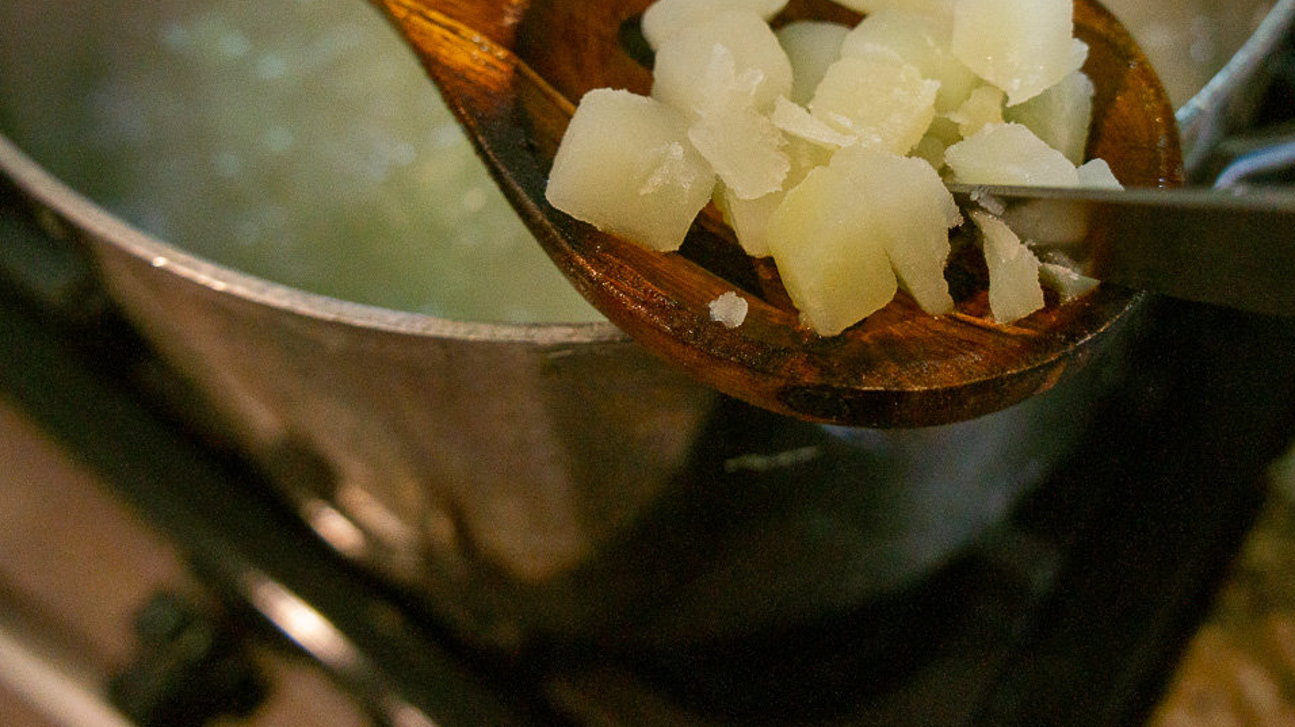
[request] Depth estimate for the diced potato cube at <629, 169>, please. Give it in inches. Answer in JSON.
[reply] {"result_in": 5.9}
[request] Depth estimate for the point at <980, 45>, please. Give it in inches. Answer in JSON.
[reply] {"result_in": 6.2}
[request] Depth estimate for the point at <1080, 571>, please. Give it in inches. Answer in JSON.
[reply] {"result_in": 8.2}
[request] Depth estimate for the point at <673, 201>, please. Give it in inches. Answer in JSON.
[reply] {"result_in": 6.0}
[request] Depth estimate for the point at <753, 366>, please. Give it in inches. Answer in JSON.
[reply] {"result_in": 5.6}
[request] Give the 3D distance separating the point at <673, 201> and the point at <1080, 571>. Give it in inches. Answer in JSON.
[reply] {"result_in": 4.0}
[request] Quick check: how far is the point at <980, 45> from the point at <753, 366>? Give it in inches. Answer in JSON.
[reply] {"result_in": 1.9}
